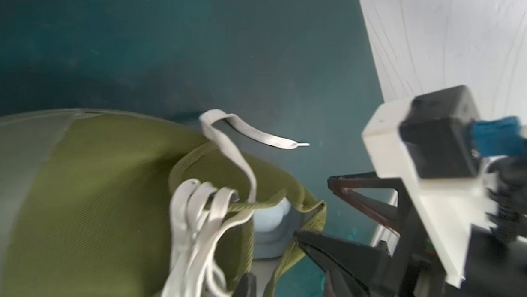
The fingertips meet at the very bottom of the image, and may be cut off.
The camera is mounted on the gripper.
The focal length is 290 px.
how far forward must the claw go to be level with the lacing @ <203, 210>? about 0.052 m
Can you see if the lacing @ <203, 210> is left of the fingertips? yep
